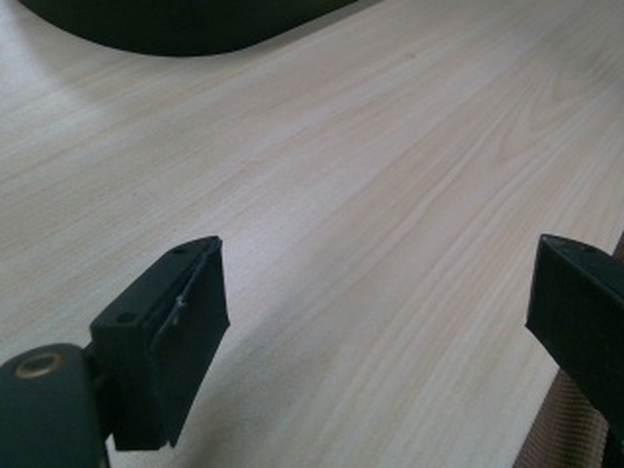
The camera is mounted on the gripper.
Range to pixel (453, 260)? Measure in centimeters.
I'd say 17.9 centimetres.
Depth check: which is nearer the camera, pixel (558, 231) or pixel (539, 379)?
Pixel (539, 379) is closer to the camera.
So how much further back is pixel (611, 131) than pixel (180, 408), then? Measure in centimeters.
Just about 18.0 centimetres.
